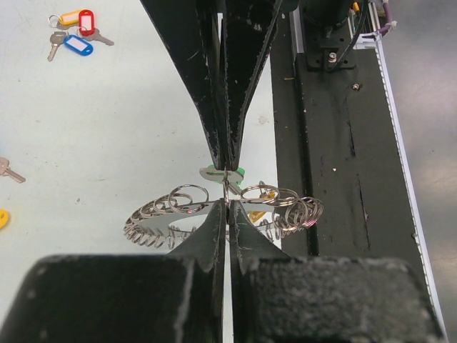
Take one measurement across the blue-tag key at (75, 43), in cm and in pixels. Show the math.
Physical size ≈ 4.7 cm
Edge pixels: (65, 37), (91, 52)
Size in the image = sqrt((91 - 65)^2 + (52 - 37)^2) = 30 px
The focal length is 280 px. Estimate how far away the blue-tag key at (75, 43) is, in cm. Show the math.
Depth = focal length * physical size / size in the image = 280 * 4.7 / 30 = 43.9 cm
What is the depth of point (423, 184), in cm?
35.2
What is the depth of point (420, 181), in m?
0.354
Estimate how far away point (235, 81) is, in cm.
10.6
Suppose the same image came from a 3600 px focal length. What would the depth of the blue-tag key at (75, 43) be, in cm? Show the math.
Depth = focal length * physical size / size in the image = 3600 * 4.7 / 30 = 564.0 cm
